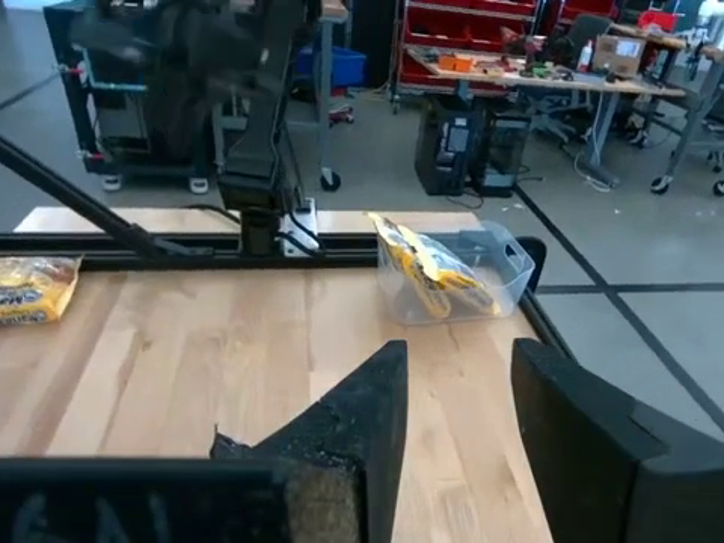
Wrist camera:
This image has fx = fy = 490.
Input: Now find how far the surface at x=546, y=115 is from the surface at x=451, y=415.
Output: 4.193 m
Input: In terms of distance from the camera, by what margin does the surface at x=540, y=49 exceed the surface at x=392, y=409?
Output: 3.034 m
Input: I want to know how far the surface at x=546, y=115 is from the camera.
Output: 4.113 m
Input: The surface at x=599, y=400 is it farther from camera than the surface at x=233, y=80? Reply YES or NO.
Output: NO
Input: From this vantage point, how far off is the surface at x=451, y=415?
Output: 0.515 m
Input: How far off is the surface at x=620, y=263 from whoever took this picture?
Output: 2.496 m
